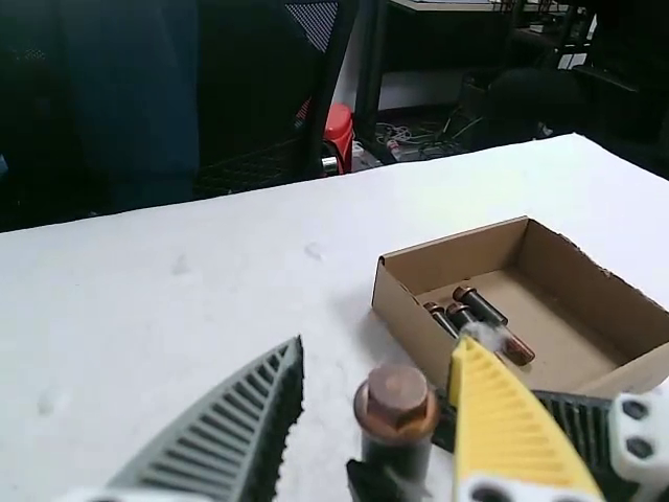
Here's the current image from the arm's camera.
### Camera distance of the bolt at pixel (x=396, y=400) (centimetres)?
11.6 cm

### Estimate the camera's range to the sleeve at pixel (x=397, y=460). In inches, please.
4.8 in

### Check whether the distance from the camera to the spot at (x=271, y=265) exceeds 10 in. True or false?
True

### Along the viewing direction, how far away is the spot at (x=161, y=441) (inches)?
3.5 in

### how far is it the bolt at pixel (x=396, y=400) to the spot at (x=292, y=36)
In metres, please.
0.584 m

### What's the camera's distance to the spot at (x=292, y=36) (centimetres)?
60.4 cm

